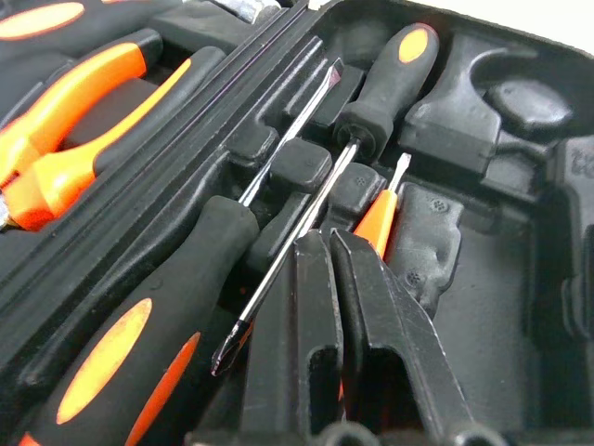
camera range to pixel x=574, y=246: 106 mm
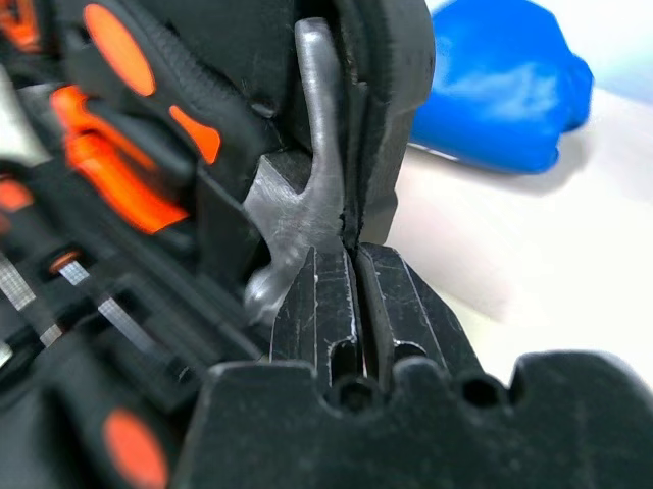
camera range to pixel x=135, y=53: 124 mm
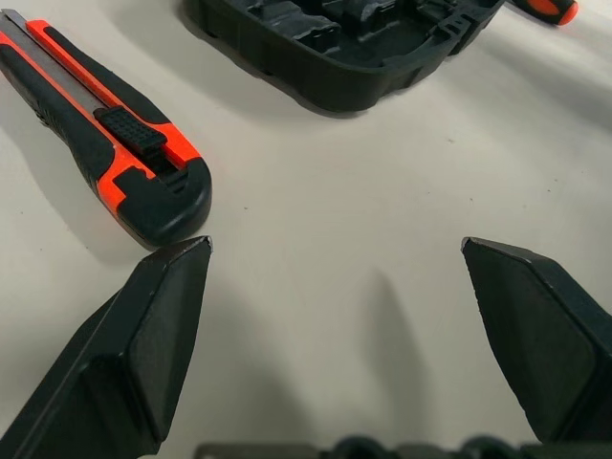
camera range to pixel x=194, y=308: 89 mm
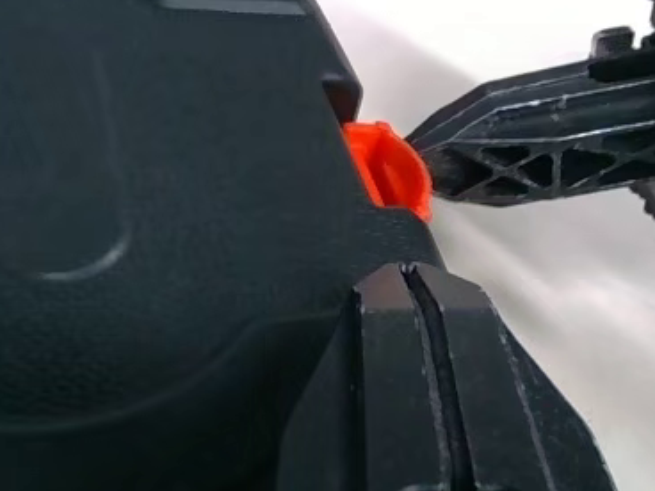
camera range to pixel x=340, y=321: 83 mm
